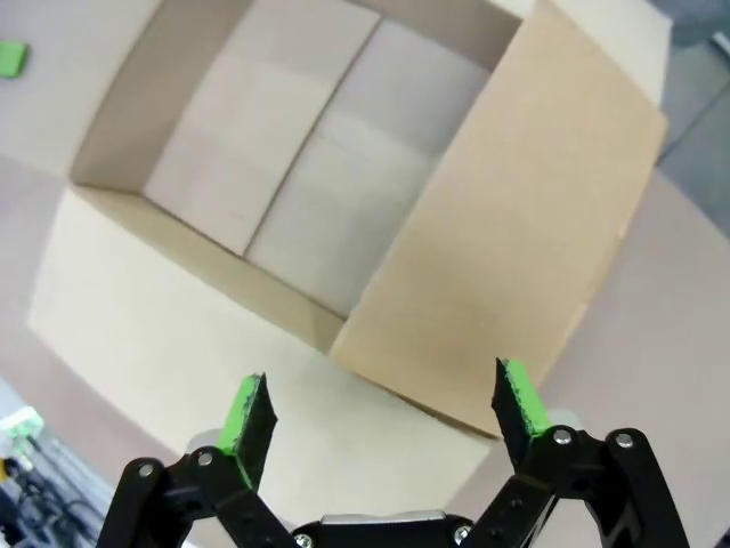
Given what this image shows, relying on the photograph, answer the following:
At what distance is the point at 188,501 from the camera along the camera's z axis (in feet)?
0.294

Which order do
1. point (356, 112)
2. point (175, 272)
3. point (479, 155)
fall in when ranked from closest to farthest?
point (479, 155)
point (175, 272)
point (356, 112)

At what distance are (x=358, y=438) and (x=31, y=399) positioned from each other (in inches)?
17.66

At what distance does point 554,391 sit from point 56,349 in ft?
1.391

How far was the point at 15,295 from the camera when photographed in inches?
14.82

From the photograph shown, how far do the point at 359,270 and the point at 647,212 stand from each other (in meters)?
0.272

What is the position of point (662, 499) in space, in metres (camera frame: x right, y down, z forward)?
(0.065, 0.048, 0.065)

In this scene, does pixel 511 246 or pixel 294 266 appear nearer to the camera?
pixel 511 246

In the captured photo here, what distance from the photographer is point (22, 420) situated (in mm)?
497

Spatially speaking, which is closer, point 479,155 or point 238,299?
point 479,155

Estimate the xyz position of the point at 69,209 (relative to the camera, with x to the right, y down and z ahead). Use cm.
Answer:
(-21.6, -5.2, 24.5)

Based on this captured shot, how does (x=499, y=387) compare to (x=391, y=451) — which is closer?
(x=499, y=387)

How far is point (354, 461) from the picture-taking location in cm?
24.7

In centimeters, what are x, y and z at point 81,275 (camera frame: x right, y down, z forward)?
(-20.4, -0.4, 24.9)

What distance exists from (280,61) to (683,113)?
130.3 cm

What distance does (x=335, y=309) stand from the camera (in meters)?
0.343

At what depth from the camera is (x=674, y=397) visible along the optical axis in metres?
0.330

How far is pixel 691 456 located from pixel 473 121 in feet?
1.438

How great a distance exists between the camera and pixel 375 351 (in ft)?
0.699

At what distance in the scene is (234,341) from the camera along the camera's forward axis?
24.5 centimetres

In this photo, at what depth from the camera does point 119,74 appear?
235mm

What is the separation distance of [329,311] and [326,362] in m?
0.104

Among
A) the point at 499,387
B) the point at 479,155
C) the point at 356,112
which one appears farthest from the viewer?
the point at 356,112
